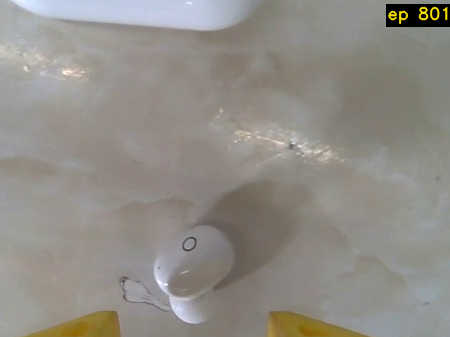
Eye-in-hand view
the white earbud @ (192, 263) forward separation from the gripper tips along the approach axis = 0.02 meters
